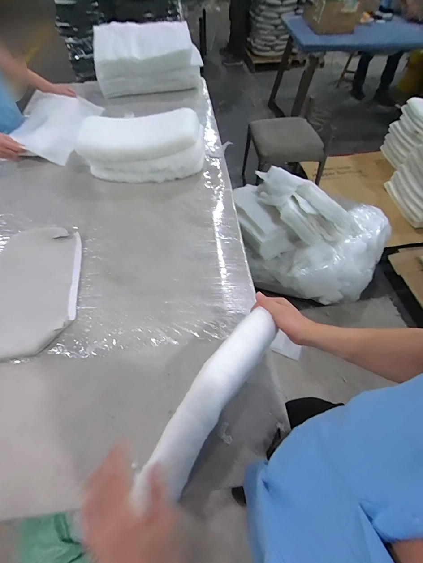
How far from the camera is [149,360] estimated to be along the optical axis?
69.7 cm

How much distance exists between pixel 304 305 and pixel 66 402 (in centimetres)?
128.4

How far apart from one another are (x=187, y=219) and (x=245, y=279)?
306mm

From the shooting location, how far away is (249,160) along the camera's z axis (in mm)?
2114

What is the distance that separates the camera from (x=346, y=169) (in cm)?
204.4

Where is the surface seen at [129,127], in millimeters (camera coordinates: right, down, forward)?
(-293, -551, 946)

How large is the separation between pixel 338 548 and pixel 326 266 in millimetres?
1272

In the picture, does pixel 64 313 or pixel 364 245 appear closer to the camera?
pixel 64 313

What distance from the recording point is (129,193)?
1.049 meters

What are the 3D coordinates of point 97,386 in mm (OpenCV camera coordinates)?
(-286, 263, 663)

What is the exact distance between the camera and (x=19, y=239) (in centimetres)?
90.9

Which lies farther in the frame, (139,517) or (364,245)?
(364,245)

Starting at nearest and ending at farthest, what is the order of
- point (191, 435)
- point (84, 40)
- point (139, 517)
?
point (139, 517), point (191, 435), point (84, 40)

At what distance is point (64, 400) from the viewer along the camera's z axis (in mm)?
643

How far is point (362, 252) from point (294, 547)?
1.393 m

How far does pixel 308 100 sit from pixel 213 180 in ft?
4.913

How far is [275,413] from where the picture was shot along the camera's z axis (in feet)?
2.056

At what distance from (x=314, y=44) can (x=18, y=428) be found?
9.533 feet

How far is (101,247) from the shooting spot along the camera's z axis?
2.888ft

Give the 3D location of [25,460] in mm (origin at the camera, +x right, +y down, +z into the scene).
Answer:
(-407, 391, 579)

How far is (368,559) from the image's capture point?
18.3 cm

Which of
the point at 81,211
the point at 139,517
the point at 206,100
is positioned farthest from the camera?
the point at 206,100

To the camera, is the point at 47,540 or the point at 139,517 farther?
the point at 47,540
